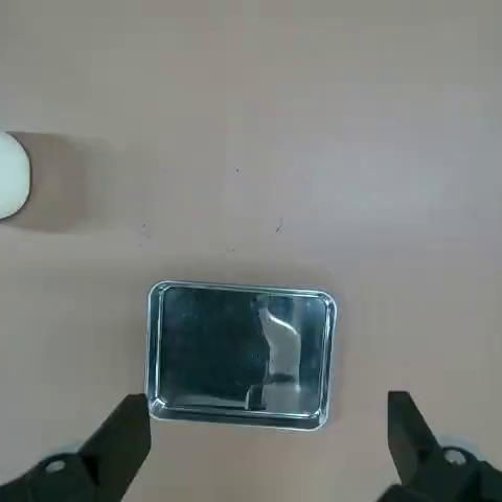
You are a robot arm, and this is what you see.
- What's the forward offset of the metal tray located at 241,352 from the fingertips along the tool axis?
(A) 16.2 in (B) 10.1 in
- A
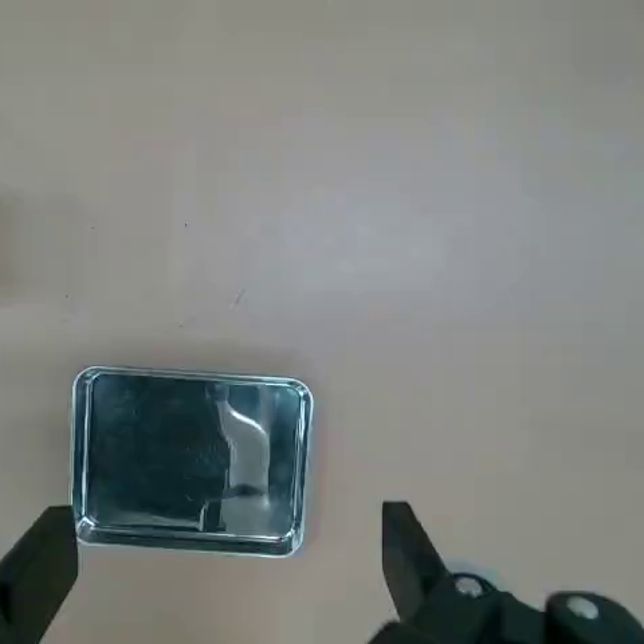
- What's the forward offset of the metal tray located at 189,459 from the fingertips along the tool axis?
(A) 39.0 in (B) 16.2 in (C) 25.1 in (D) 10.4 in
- B
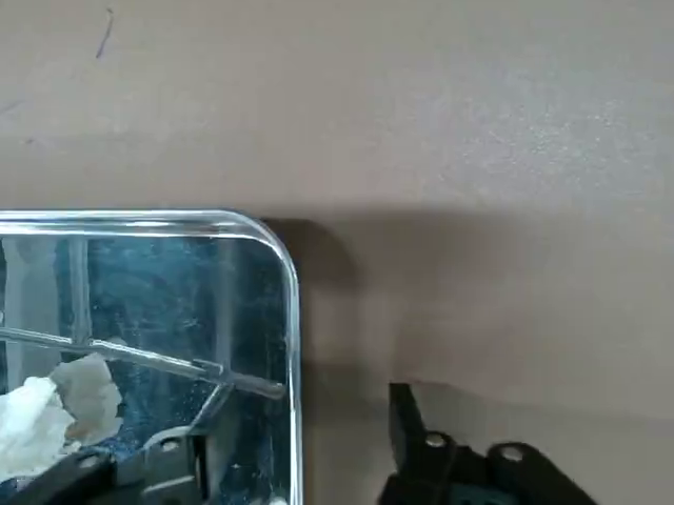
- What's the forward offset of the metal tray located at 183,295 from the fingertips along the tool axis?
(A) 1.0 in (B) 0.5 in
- B
